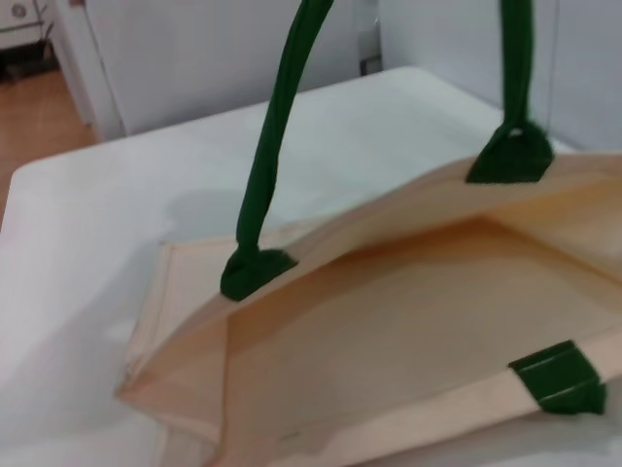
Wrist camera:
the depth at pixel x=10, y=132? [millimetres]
About 2366 mm.
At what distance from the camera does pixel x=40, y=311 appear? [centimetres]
About 49.5 cm.
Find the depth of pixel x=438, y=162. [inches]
About 24.5 in.
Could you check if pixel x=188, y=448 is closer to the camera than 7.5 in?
No.
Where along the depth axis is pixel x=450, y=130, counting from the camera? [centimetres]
About 68.0 cm.
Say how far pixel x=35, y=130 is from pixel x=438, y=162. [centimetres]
About 214.6 cm.
